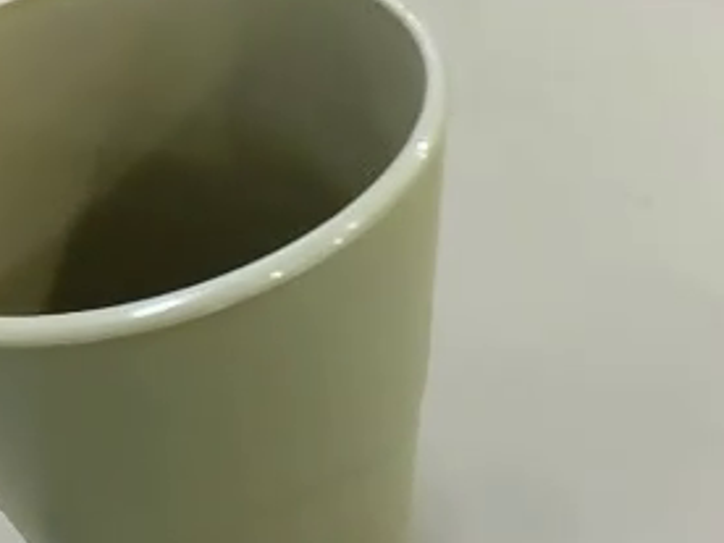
The cup at pixel (x=156, y=342) is how far from the camera? Round it.
9 cm

The spot at pixel (x=98, y=150) is how far from the camera? Round it.
17 cm

The spot at pixel (x=533, y=1) is how far from the camera? Round it.
45 cm

